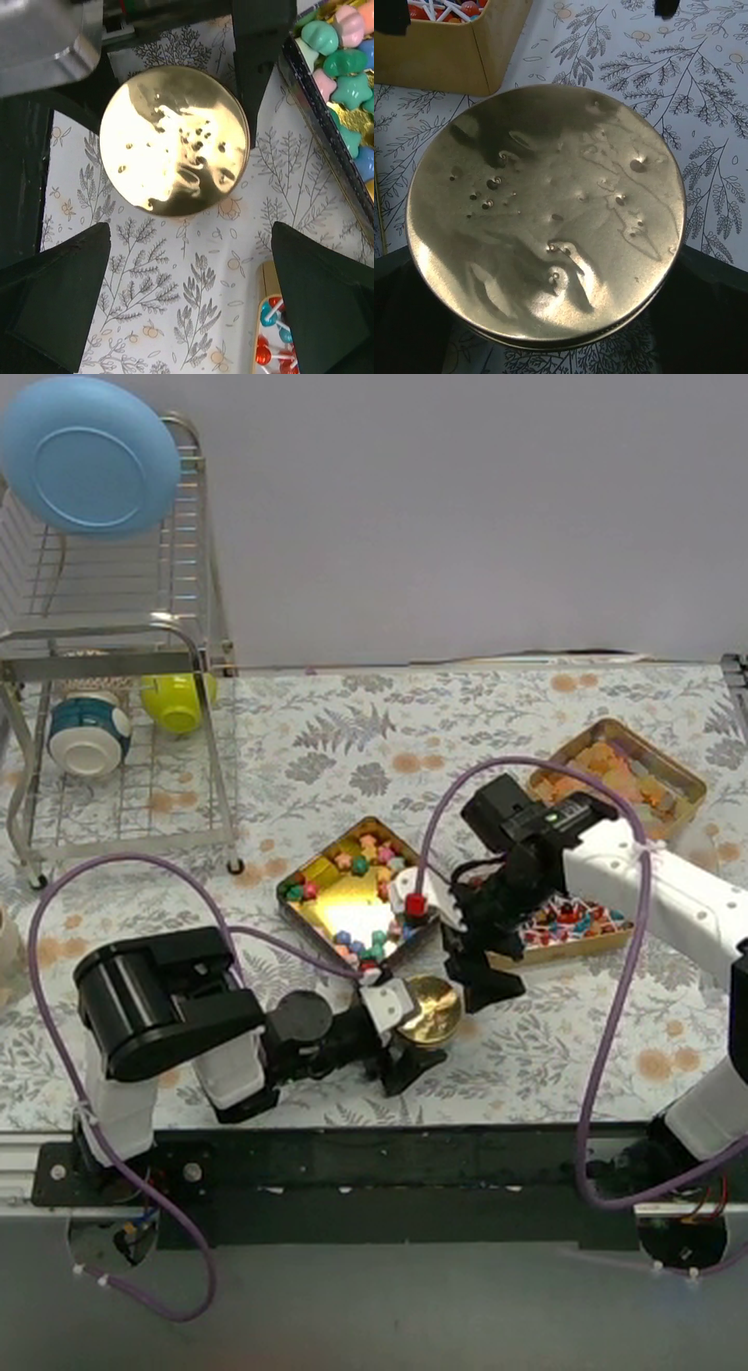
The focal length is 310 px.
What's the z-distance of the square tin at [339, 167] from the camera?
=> 7.2 in.
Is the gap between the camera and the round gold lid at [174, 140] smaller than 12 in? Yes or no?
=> Yes.
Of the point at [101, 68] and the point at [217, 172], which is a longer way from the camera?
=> The point at [101, 68].
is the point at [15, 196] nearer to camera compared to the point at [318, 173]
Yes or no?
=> No.
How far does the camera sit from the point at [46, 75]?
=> 3.0 in.
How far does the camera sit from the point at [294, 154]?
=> 8.6 in.
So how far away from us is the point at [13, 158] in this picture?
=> 10.3 in.
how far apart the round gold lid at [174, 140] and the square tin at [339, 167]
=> 4.0 in.
